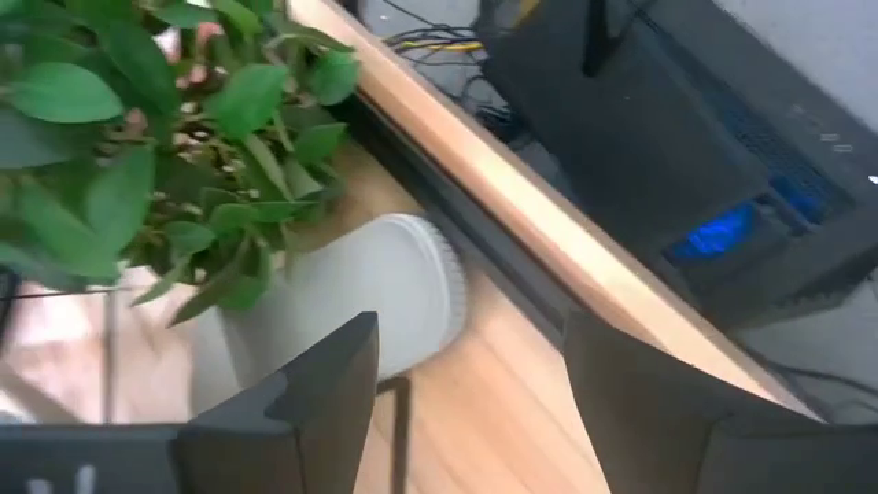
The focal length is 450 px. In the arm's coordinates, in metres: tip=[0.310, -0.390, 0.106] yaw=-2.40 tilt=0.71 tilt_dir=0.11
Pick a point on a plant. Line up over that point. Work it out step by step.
Plant: at (121, 199)
Going straight down, the gripper lands at: (597, 300)
Gap right in the picture ≈ -0.152 m
Gap up in the picture ≈ 0.041 m
Picture right, in the arm's axes = (cos(yaw), sin(yaw)) = (cos(-2.40), sin(-2.40)) = (-0.737, -0.675)
Picture up, in the arm's axes = (-sin(yaw), cos(yaw)) = (0.675, -0.737)
Move = gap right * picture right + gap up * picture up = -0.152 * (-0.737, -0.675) + 0.041 * (0.675, -0.737) = (0.140, 0.072) m
New position = tip + move = (0.310, -0.390) + (0.140, 0.072) = (0.450, -0.318) m
Distance to move = sqrt(0.140^2 + 0.072^2) = 0.157 m
Lined up to begin with (within 0.02 m)? 0.157 >= 0.02, so no
